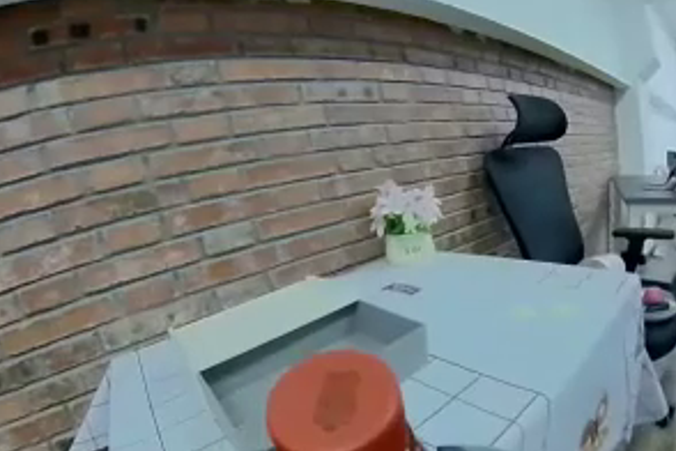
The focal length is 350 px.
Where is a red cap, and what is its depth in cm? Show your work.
Position in the image: (336, 417)
Edges: (275, 442), (403, 415)
Size in the image = sqrt((403 - 275)^2 + (442 - 415)^2) = 131 px
Physical size ≈ 2.6 cm
Distance from the camera = focal length * physical size / size in the image = 350 * 2.6 / 131 = 6.9 cm
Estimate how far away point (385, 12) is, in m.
0.853
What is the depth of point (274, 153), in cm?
73.9
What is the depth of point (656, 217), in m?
1.250
